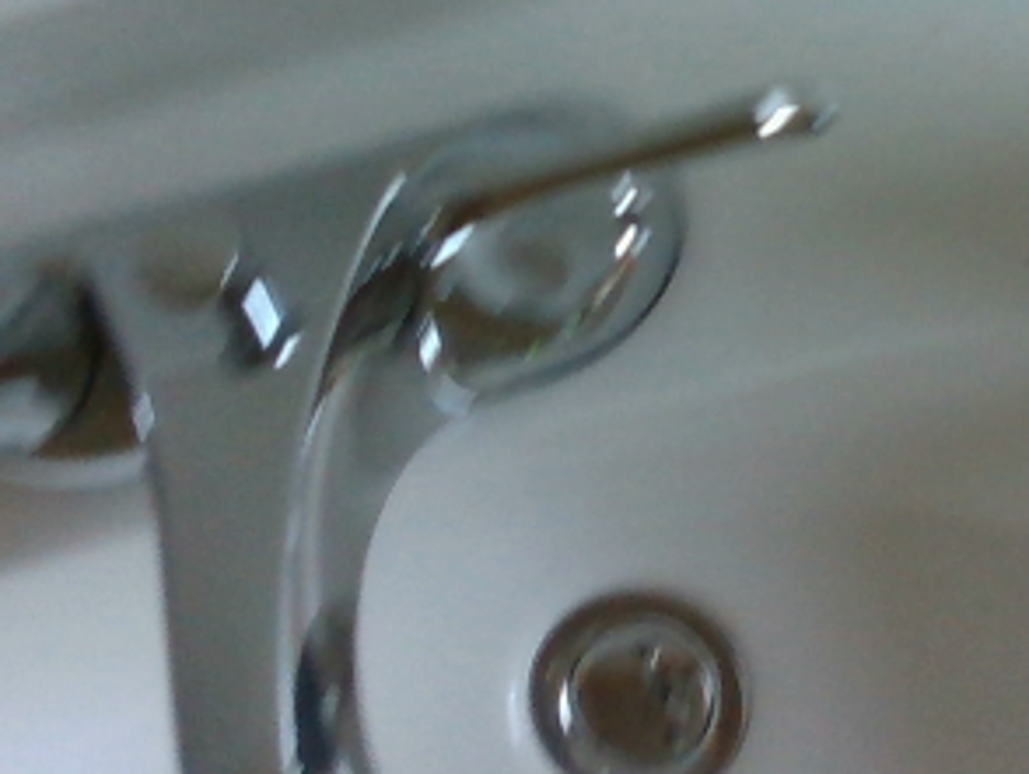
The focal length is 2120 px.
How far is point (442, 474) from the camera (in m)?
0.40
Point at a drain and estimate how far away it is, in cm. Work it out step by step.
Location: (631, 691)
Edges: (530, 698), (743, 698)
Size in pixels = 743 - 530 = 213 px
Physical size ~ 4.1 cm
Distance = focal length * physical size / size in pixels = 2120 * 4.1 / 213 = 40.8 cm
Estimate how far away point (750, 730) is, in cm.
39.1
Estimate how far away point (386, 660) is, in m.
0.40
